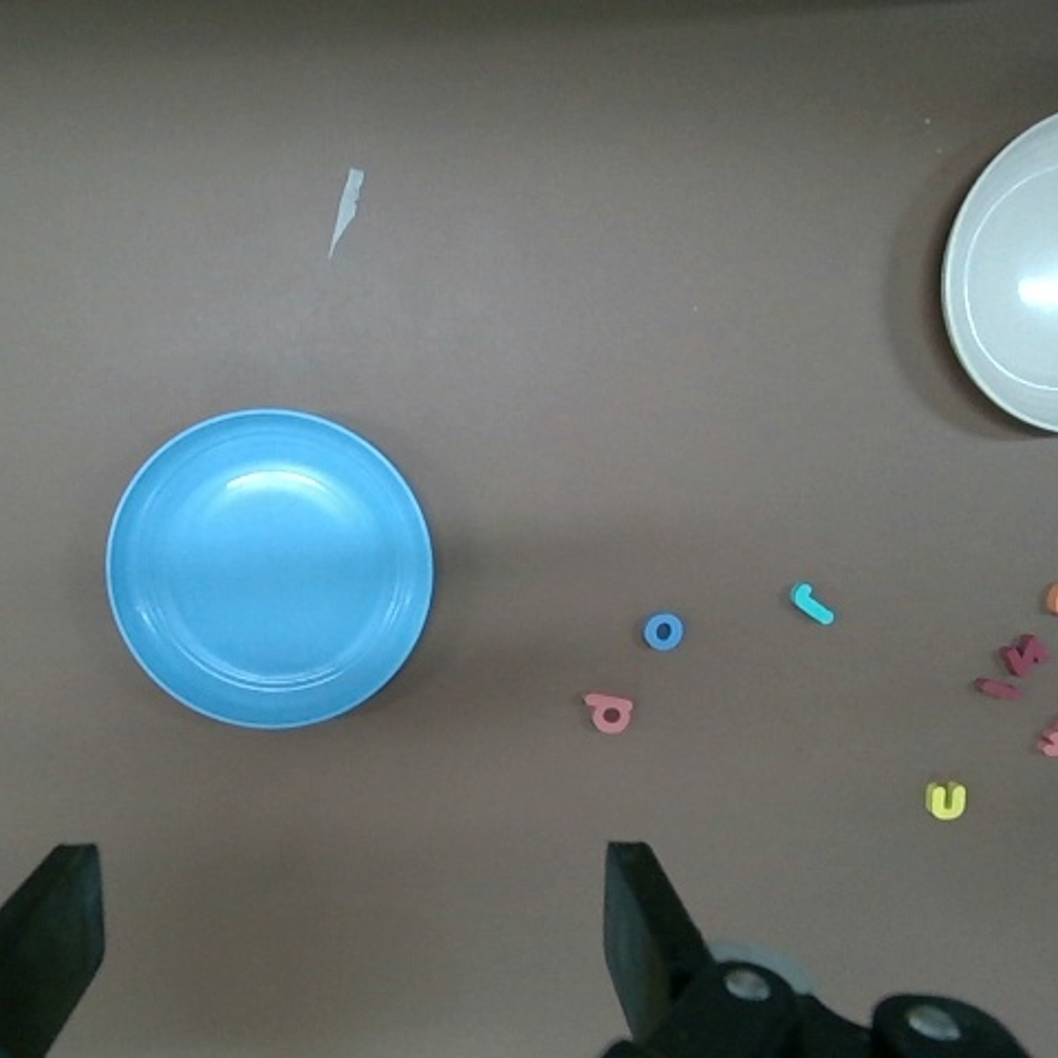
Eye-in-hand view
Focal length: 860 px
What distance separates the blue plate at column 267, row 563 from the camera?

53.7 cm.

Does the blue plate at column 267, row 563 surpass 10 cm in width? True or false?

True

